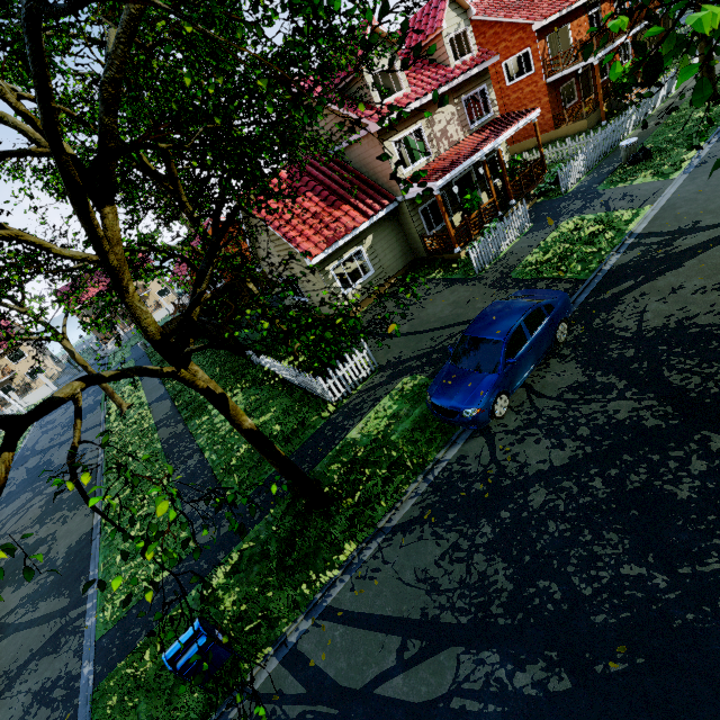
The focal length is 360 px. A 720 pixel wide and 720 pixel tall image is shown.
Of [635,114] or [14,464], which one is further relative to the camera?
[14,464]

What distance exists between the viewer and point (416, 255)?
17844mm

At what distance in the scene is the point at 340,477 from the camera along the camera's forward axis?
8.91 meters

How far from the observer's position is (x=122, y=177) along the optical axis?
1314 cm

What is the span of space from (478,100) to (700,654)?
22.5m

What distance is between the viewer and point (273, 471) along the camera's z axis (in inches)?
407

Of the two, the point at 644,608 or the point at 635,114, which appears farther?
the point at 635,114

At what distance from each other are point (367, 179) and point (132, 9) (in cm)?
1348

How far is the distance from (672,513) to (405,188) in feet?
19.6

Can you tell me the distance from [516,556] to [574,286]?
8380 millimetres

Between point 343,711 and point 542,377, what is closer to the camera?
point 343,711

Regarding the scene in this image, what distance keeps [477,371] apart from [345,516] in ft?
14.3

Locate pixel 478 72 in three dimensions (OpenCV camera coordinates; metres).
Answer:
(5.72, -13.85, 17.34)

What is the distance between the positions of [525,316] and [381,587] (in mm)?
6422

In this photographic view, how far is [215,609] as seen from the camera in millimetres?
7598

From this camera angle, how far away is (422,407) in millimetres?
9570

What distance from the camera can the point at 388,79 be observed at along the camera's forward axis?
1562cm

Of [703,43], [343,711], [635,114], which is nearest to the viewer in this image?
[343,711]

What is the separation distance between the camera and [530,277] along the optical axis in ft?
40.1

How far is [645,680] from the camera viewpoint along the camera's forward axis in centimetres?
412

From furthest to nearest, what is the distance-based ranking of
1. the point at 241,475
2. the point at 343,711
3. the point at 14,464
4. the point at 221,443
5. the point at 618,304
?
the point at 14,464, the point at 221,443, the point at 241,475, the point at 618,304, the point at 343,711

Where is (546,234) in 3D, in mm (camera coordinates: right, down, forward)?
(7382, -4973, 14273)

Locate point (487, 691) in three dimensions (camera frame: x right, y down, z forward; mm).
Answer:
(1652, 4285, 4656)
